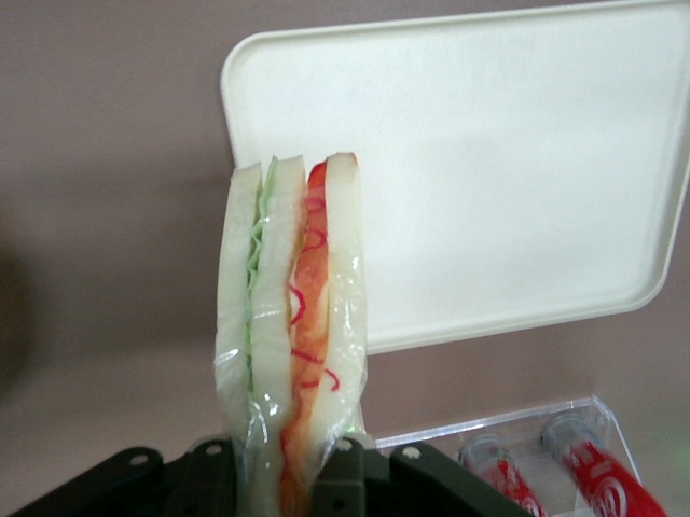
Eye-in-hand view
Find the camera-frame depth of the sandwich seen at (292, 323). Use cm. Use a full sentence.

The estimated depth of the sandwich seen at (292, 323) from the camera is 12.1 centimetres.

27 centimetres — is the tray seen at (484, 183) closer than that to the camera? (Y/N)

N

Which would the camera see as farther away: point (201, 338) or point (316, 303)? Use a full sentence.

Of the pair point (201, 338) and point (316, 303), the one farther out is point (201, 338).

